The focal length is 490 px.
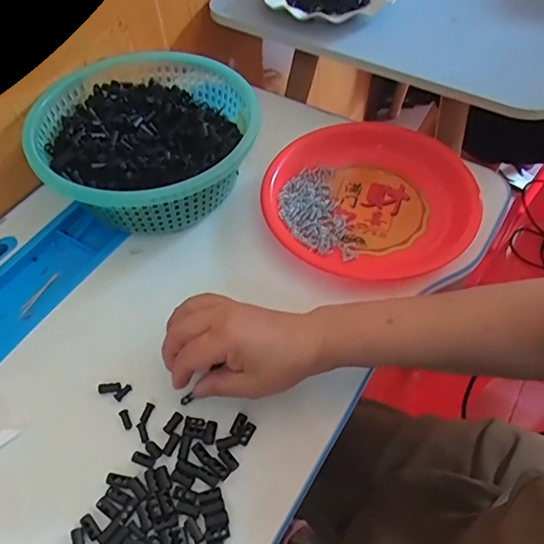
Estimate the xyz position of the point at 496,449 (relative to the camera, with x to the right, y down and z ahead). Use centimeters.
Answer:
(21.5, 16.9, 47.1)

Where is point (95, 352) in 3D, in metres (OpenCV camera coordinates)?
(-0.165, 0.075, 0.460)

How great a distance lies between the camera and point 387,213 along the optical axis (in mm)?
555

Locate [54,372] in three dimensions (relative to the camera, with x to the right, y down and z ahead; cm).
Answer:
(-19.9, 9.2, 45.0)

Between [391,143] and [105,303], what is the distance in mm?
384

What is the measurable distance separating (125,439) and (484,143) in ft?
3.718

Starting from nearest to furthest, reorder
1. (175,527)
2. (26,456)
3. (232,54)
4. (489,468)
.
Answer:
(175,527)
(26,456)
(489,468)
(232,54)

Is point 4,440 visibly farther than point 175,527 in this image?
Yes

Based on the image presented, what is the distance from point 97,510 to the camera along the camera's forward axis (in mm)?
379

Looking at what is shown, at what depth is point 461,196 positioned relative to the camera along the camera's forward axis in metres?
0.555

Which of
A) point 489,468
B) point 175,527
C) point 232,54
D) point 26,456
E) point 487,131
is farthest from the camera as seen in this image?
point 487,131

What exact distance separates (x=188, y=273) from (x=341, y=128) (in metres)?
0.262

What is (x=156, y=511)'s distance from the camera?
0.375m

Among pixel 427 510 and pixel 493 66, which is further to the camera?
pixel 493 66

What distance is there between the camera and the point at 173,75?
62.6 cm

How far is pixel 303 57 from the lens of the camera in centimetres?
77.9

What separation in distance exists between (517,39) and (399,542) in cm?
77.2

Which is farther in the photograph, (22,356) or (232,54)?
(232,54)

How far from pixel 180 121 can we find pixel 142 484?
1.332 ft

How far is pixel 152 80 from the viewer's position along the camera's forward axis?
2.065 ft

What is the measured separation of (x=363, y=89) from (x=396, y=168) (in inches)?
41.29

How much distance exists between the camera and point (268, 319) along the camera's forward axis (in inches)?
15.79

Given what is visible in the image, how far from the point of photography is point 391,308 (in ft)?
1.285
